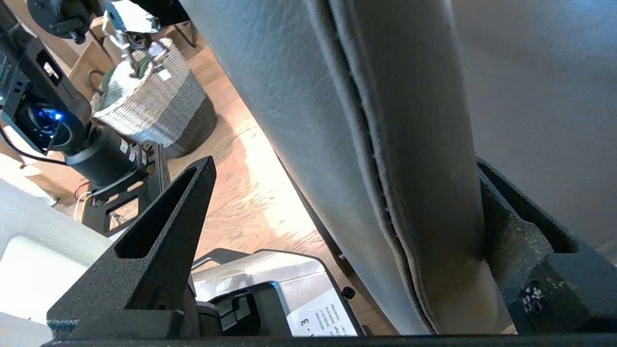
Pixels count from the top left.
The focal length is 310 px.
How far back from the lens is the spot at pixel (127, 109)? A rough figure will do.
around 46 in
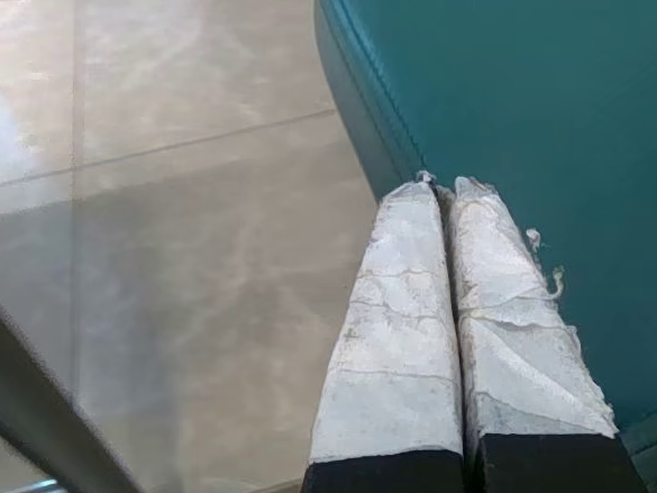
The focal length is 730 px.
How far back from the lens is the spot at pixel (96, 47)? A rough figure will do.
around 56 in
